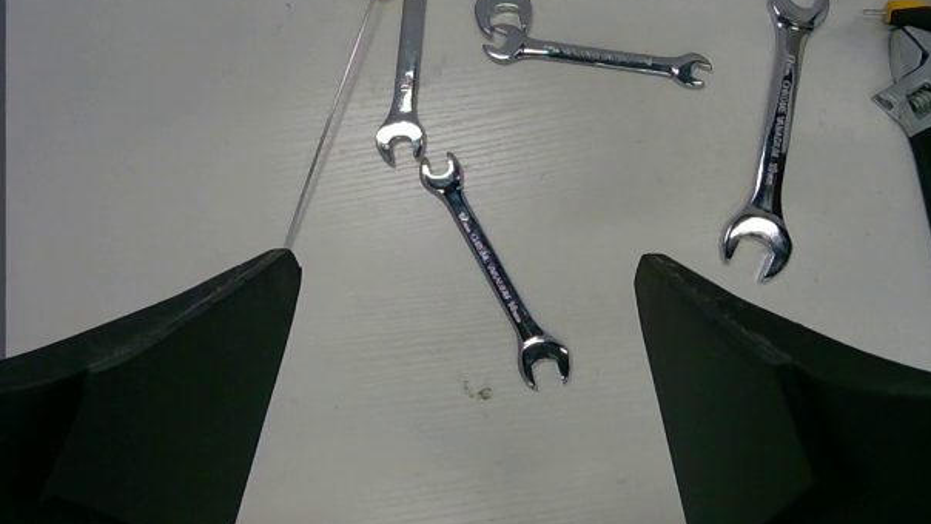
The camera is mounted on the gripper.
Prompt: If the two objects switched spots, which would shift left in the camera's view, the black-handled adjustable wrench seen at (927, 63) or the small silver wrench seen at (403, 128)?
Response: the black-handled adjustable wrench

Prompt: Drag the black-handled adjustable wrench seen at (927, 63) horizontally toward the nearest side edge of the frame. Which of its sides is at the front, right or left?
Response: right

